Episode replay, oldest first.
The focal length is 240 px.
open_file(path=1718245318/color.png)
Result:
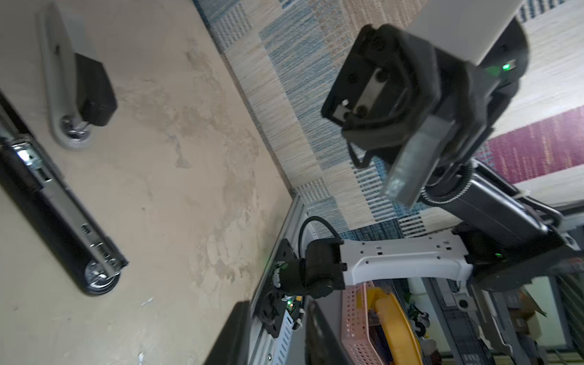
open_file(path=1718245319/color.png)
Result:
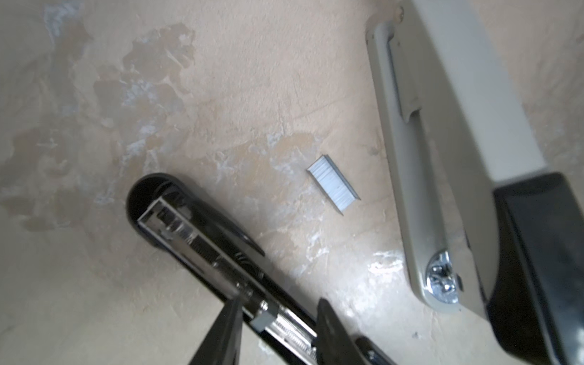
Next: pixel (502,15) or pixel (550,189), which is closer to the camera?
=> pixel (550,189)
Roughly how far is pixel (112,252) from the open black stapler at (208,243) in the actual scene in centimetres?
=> 5.6
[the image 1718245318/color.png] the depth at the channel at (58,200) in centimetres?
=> 20.0
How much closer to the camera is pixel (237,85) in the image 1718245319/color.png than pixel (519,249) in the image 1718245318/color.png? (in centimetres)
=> 22.3
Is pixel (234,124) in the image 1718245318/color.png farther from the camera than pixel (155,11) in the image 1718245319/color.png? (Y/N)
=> Y
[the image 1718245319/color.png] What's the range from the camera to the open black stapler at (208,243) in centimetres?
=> 11.2
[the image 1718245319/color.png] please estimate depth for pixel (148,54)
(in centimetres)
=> 11.8
